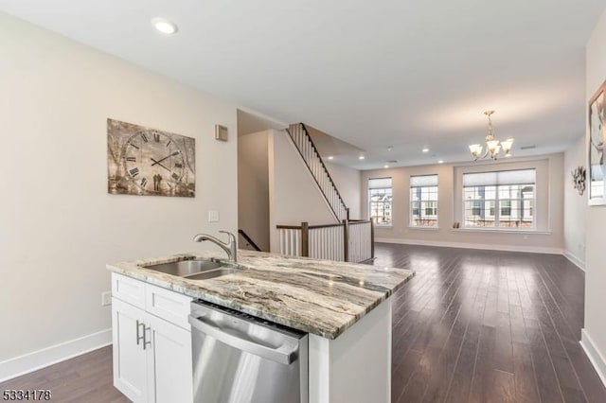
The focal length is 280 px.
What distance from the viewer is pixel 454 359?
2307mm

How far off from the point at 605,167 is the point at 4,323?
4.51m

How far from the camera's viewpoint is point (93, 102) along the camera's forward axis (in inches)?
98.9

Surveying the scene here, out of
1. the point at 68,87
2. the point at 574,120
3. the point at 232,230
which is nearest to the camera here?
the point at 68,87

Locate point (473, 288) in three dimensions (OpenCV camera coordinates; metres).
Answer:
(2.65, 1.34, 4.34)

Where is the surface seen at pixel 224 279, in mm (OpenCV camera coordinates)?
(-433, 433, 1554)

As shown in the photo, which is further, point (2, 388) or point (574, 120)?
point (574, 120)

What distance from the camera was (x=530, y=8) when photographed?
1.99 meters

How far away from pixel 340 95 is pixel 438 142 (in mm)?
3483

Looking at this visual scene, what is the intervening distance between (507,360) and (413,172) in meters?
7.91

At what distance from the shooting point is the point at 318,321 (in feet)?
3.28

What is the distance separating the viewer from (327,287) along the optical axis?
141 centimetres

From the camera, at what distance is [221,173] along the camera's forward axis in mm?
3617

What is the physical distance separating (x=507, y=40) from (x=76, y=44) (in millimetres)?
3693

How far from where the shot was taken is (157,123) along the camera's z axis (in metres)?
2.96

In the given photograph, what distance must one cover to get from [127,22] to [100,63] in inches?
25.9

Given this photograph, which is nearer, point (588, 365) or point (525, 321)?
point (588, 365)

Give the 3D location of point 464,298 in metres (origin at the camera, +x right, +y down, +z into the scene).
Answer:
(2.22, 1.33, 3.85)

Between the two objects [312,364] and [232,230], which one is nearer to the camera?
[312,364]

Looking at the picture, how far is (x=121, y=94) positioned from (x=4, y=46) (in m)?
0.79

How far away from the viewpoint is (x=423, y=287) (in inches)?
173

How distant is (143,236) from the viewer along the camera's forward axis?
284 cm

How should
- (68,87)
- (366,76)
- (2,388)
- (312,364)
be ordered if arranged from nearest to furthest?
(312,364)
(2,388)
(68,87)
(366,76)
